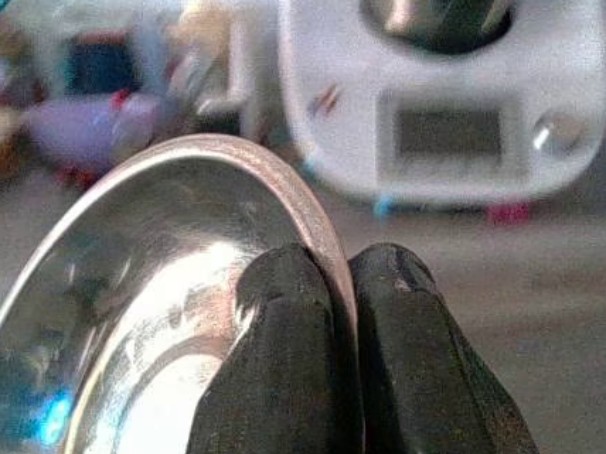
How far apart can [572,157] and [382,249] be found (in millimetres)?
429

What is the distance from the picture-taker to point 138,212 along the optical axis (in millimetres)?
172

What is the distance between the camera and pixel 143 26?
2.257 ft

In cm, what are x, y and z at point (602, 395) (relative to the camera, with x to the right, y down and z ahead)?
(13.2, 7.4, 25.0)

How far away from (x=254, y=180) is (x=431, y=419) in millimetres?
78

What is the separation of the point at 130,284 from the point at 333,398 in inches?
5.23

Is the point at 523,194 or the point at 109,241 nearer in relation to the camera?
the point at 109,241

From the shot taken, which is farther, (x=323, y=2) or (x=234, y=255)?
(x=323, y=2)

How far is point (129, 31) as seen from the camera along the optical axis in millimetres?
687

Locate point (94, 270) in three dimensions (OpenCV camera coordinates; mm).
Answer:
(-68, 14, 181)

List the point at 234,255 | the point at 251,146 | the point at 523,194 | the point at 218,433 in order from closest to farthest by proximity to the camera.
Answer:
the point at 218,433 < the point at 251,146 < the point at 234,255 < the point at 523,194

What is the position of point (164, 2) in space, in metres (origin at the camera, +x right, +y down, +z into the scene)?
(-0.168, -0.272, 0.687)

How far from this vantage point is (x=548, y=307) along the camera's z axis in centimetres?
32.5

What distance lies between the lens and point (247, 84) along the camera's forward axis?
0.648 m

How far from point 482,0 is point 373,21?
9.7cm

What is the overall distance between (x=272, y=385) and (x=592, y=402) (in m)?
0.231

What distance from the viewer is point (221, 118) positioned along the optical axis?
0.644 meters

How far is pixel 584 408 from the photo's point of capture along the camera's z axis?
9.56 inches

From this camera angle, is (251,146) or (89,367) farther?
(89,367)

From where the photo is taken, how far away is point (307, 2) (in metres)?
0.534

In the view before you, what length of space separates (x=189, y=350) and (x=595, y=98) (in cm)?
44.7

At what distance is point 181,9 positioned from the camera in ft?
2.264

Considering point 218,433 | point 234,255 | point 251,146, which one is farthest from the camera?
point 234,255
